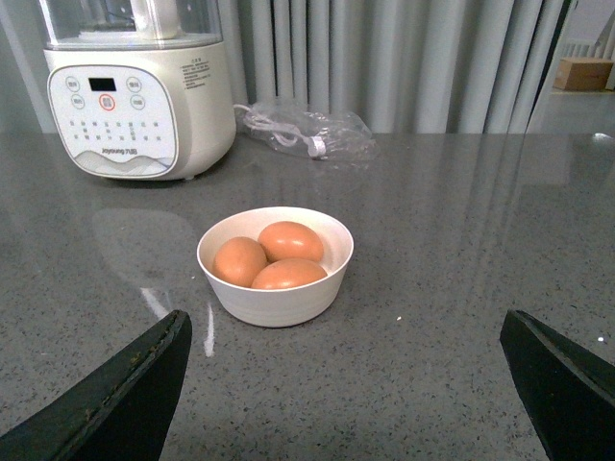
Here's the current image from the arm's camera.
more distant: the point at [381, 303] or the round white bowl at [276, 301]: point at [381, 303]
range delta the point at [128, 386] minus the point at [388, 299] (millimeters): -233
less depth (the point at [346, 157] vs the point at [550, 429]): point at [550, 429]
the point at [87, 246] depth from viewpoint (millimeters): 381
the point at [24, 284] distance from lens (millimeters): 326
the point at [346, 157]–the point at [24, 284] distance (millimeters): 433
